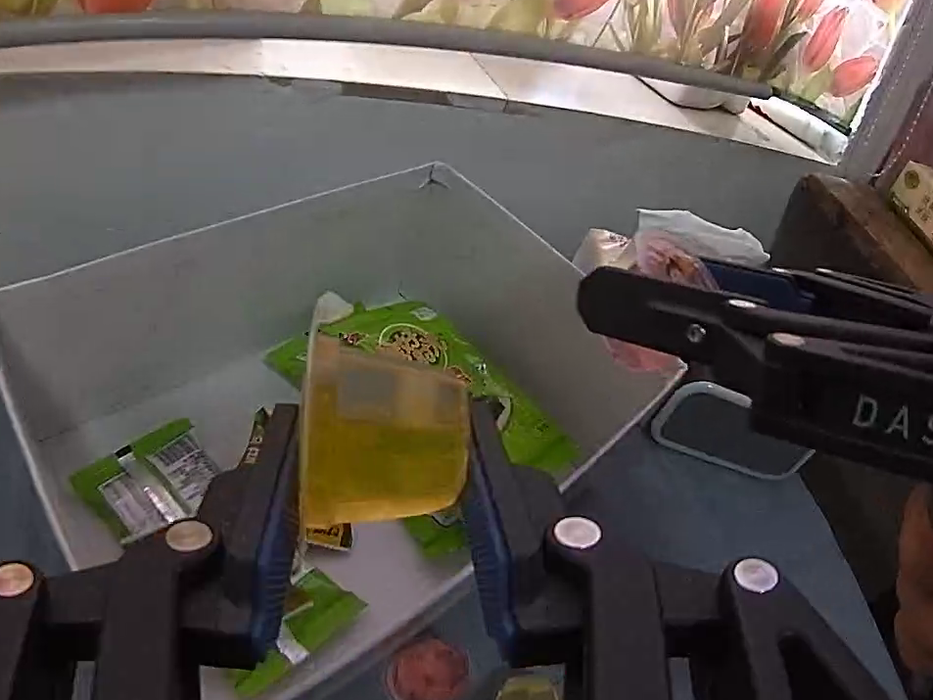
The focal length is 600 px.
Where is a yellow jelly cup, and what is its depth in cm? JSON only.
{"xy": [384, 436], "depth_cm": 10.4}
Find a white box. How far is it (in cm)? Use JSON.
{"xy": [237, 294], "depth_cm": 33.3}
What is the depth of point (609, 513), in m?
0.346
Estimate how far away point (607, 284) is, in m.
0.156
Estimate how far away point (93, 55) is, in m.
0.394
